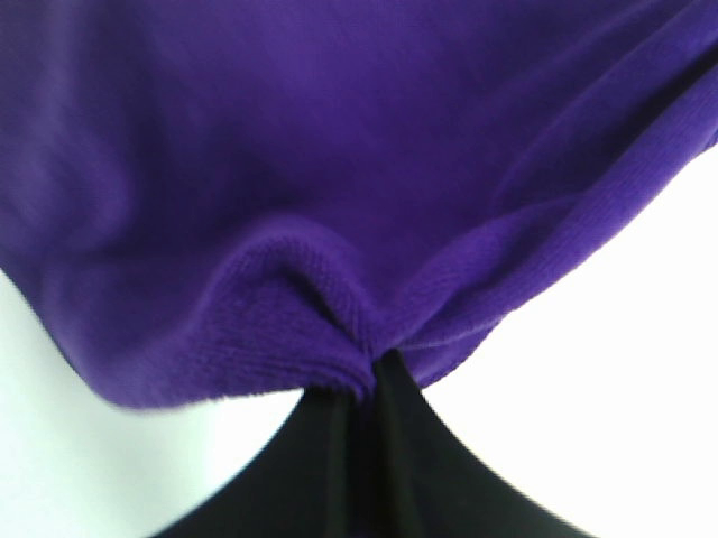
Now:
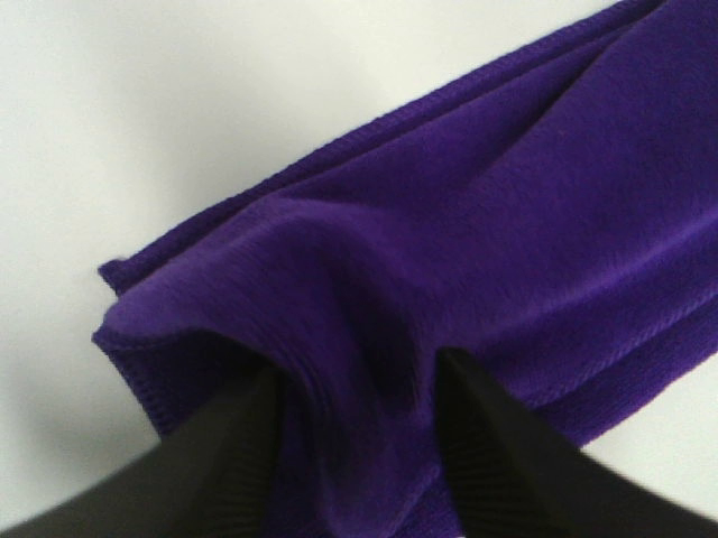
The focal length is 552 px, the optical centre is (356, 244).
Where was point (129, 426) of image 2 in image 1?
out of view
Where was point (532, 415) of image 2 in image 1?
on the gripper
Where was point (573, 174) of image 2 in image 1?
out of view
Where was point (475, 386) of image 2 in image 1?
on the gripper
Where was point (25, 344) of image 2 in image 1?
out of view
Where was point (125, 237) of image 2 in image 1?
out of view
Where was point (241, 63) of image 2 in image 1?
out of view
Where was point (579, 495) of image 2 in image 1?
on the gripper
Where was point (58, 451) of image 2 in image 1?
out of view
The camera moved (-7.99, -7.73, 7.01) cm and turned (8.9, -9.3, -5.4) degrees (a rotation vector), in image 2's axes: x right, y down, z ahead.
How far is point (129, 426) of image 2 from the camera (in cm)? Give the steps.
Match in image 1: out of view, so can't triangulate
Depth by eye ≈ 15.3 cm
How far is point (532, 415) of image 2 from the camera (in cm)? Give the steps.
Match in image 1: it moves with the camera, so can't triangulate
Depth by eye ≈ 9.0 cm
